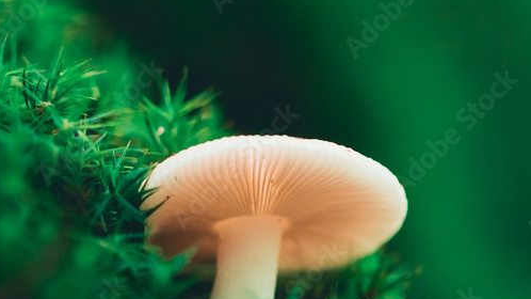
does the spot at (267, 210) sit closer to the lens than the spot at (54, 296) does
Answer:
No.
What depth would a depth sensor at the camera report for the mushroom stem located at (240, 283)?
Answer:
4.2 inches.
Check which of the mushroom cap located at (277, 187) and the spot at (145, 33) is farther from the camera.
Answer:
The spot at (145, 33).
